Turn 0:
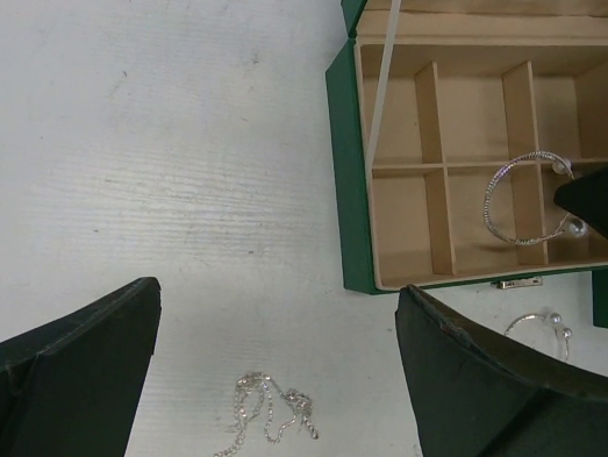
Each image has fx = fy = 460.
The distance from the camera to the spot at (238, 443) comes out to 328 mm.
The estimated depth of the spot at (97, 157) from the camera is 318 mm.
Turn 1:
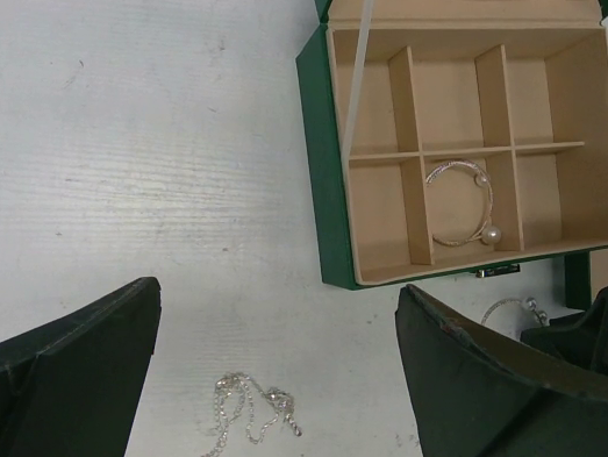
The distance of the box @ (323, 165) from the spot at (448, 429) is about 231 mm.
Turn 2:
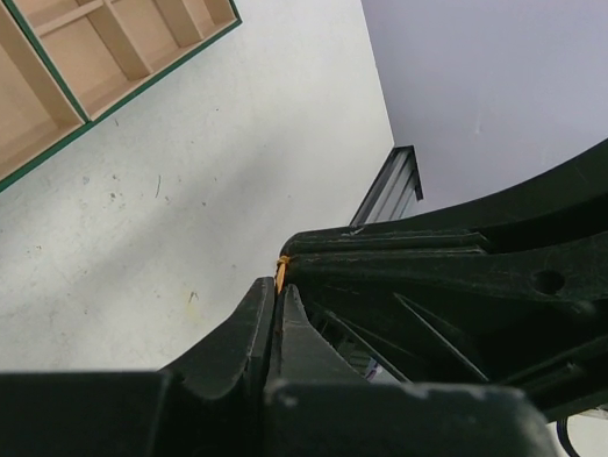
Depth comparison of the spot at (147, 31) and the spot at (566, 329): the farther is the spot at (147, 31).
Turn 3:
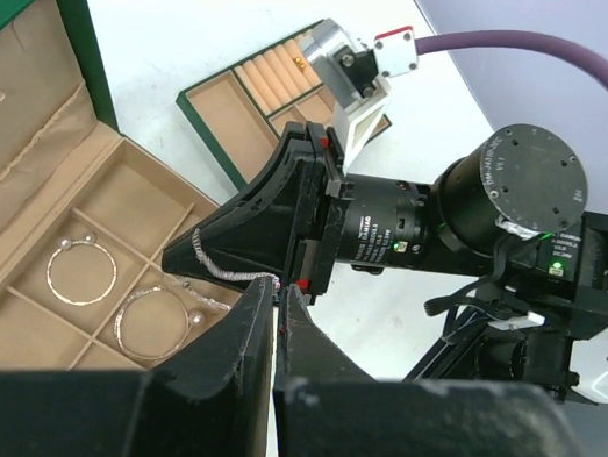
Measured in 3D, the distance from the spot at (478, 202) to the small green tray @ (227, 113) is 344 mm.
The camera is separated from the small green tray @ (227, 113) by 499 mm.
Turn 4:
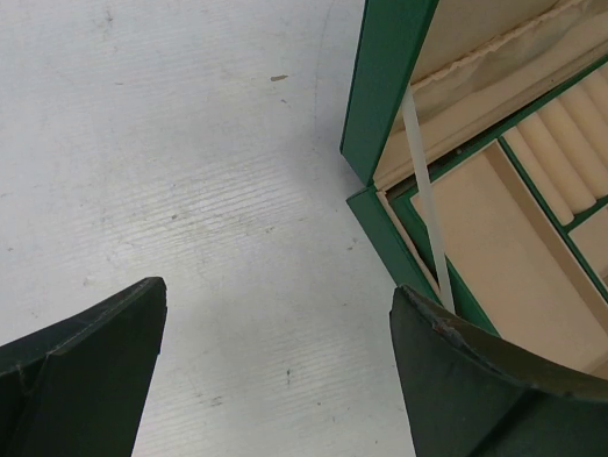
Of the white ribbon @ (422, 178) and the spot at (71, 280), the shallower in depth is the white ribbon @ (422, 178).
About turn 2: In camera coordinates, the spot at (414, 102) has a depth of 651 mm.
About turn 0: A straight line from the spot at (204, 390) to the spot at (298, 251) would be 122 mm long.
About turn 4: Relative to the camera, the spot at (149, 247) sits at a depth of 308 mm.
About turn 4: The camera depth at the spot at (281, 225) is 321 mm.
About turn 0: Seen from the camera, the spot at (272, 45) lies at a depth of 351 mm.
